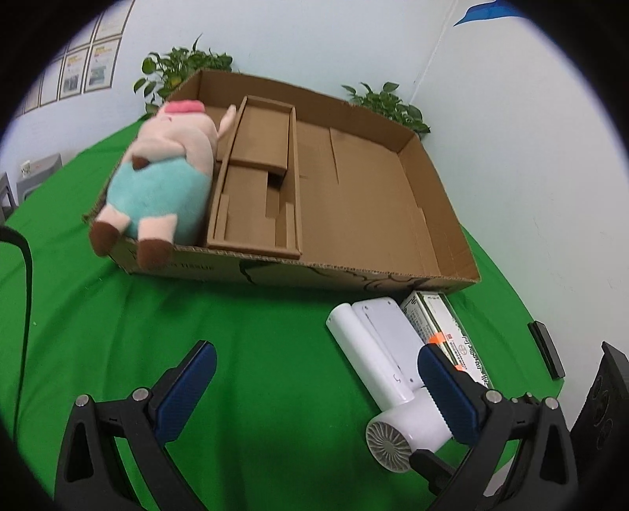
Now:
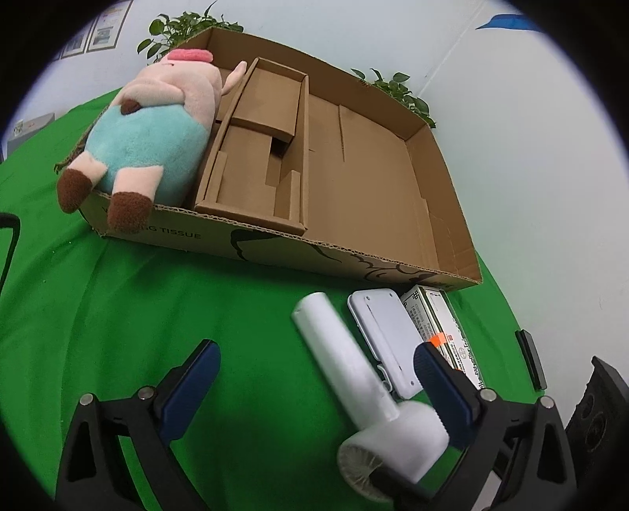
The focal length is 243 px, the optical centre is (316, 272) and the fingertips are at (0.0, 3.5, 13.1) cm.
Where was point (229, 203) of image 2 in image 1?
[235, 238]
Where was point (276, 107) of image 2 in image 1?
[268, 143]
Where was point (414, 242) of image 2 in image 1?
[411, 250]
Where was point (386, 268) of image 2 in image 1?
[380, 279]
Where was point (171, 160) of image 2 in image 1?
[183, 208]
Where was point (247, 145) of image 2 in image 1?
[246, 183]
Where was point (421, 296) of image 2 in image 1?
[419, 301]
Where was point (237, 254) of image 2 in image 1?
[247, 280]
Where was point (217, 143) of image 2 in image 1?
[219, 186]
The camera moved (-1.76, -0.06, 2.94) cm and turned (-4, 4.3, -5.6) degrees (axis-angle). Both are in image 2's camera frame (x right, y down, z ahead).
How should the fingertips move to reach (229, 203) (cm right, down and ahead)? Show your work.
Same point in image 1: (235, 238)
Lens distortion: too large to triangulate
Depth ~ 17.7 cm
Right of the camera ~ -6.8 cm
Down from the camera ~ -5.4 cm
Offset = (right, down, depth) - fingertips = (-6.8, -5.4, 17.7) - (0.0, 3.5, 13.1) = (-6.8, -8.9, 4.6) cm
If I closed now, would that point be between the fingertips? no
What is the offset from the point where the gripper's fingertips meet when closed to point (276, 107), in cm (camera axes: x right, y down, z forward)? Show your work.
Same point in image 1: (268, 143)
Lens distortion: too large to triangulate
Depth ~ 22.5 cm
Right of the camera ~ -4.5 cm
Down from the camera ~ -18.7 cm
Offset = (right, down, depth) - fingertips = (-4.5, -18.7, 22.5) - (0.0, 3.5, 13.1) = (-4.5, -22.2, 9.4) cm
If I closed now, would that point be between the fingertips? no
